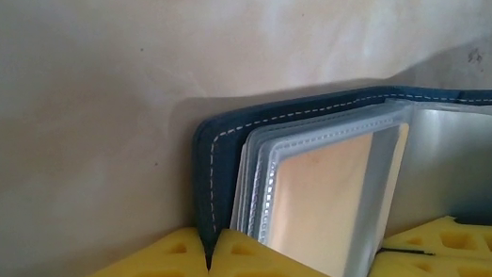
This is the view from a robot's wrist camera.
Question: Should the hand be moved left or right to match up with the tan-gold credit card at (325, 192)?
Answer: Right.

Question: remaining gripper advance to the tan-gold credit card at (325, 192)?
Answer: 15 millimeters.

